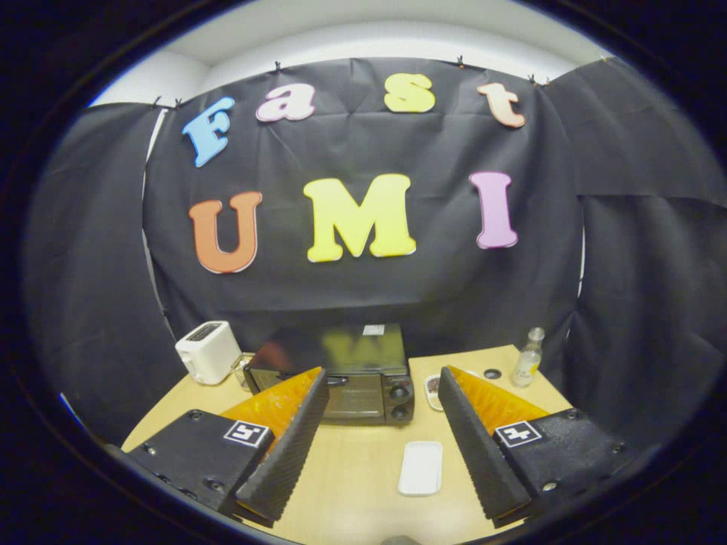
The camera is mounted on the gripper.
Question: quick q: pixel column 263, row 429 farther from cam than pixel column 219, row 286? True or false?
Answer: false

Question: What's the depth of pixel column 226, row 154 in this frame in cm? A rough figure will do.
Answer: about 74 cm

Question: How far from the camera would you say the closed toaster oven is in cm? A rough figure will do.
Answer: about 41 cm

